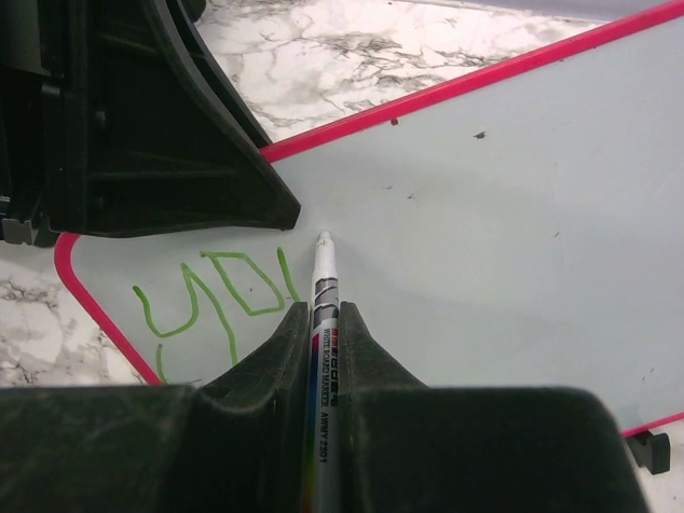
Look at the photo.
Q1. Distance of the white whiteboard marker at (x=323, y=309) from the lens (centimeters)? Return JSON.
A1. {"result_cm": 13.6}

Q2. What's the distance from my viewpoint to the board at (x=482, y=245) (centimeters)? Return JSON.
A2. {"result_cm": 20.3}

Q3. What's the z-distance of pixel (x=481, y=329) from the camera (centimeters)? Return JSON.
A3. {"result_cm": 23.1}

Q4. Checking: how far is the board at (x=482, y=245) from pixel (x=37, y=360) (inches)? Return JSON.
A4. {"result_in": 17.7}

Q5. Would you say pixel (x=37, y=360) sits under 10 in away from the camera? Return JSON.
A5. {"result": false}

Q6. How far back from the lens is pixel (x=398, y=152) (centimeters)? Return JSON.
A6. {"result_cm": 17.3}

